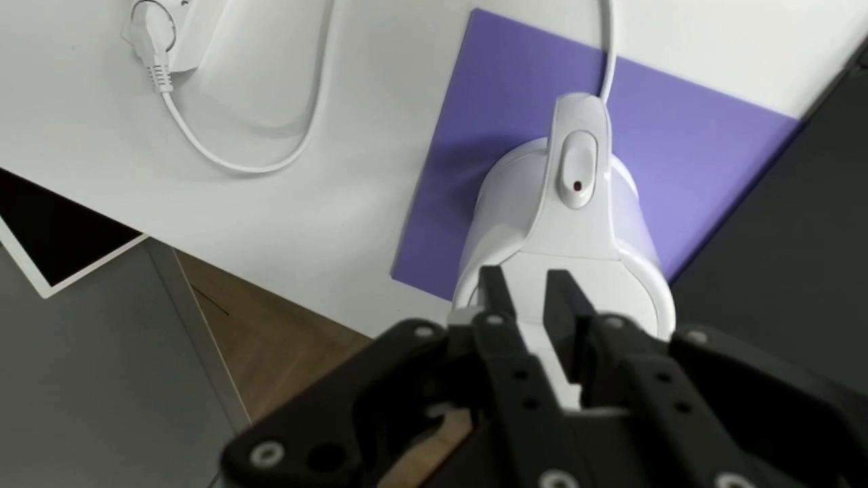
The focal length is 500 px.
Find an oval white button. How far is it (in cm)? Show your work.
Position in the image: (578, 163)
Opposite edges: (575, 208), (580, 131)
Size in the image = √((580 - 575)² + (208 - 131)²) = 77 px
Real size ≈ 4.1 cm
Distance = focal length · real size / size in the image = 500 · 4.1 / 77 = 26.6 cm
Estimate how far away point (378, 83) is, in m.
0.415
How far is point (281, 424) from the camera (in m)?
0.089
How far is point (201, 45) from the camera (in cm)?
42.2
